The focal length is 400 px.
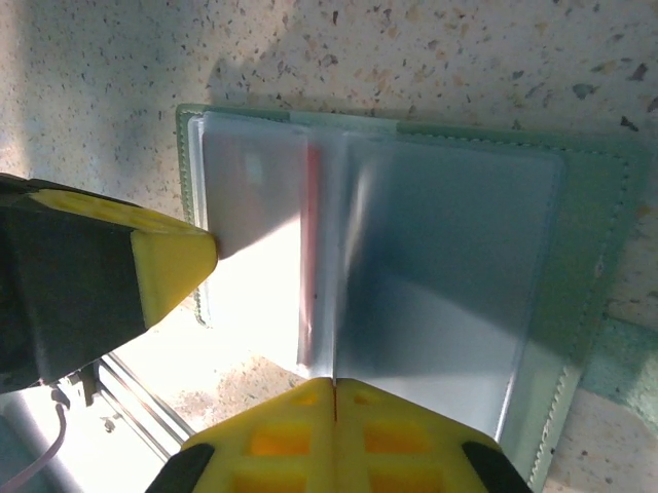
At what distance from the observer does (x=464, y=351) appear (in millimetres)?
117

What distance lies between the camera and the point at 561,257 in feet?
0.320

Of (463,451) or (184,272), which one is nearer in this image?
(463,451)

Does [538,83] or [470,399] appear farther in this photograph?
[470,399]

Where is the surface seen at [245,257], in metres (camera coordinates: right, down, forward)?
(-0.034, 0.003, 0.159)

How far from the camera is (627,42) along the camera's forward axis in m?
0.082

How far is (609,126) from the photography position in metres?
0.087

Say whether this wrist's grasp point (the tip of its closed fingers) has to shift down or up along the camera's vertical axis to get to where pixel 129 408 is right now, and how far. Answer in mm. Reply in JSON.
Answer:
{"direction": "down", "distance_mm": 89}

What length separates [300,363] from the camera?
161 mm

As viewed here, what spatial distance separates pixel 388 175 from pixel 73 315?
106 millimetres

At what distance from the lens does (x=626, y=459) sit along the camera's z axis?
104mm

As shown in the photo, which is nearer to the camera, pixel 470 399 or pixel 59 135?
pixel 470 399

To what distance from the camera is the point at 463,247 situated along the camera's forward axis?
0.361 ft

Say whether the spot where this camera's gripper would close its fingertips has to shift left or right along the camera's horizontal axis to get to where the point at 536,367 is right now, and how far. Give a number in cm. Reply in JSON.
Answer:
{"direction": "right", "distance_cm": 5.3}

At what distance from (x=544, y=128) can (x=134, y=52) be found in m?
0.179

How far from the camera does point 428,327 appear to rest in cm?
12.3

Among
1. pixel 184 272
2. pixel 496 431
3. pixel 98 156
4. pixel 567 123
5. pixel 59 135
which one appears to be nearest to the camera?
pixel 567 123

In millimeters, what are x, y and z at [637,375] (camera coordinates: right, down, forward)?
(75, 30, 97)

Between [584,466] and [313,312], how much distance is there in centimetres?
9.4

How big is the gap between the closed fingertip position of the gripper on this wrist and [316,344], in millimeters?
61

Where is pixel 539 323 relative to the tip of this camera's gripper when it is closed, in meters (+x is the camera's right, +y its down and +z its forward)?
(0.053, -0.016, 0.010)

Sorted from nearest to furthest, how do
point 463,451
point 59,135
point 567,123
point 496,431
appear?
point 463,451
point 567,123
point 496,431
point 59,135

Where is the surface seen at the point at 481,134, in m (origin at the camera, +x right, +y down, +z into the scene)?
(0.039, -0.030, 0.104)

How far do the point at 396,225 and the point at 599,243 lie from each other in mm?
51

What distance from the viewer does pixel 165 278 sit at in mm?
138

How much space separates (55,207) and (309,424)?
0.107m

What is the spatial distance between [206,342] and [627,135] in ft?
0.649
